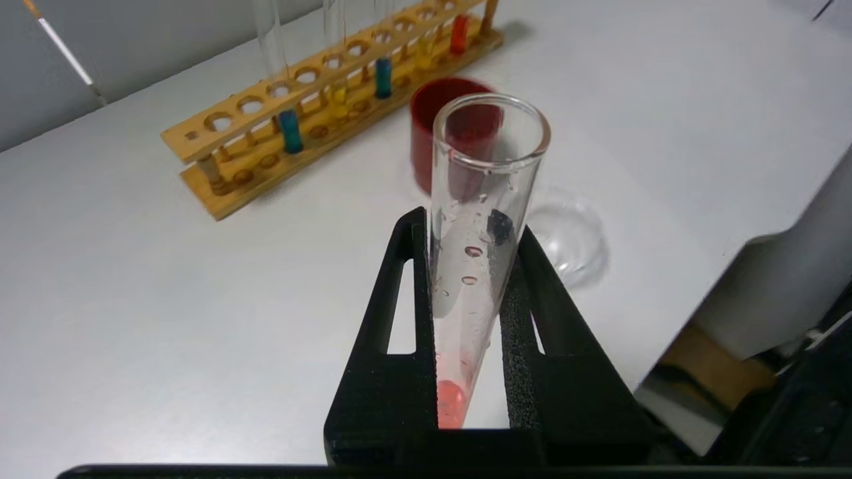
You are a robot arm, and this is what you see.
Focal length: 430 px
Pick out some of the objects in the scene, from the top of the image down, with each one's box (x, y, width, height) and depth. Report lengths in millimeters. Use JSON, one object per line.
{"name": "wooden test tube rack", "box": [161, 0, 342, 220], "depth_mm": 430}
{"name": "red cup", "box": [410, 77, 90, 119], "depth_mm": 102}

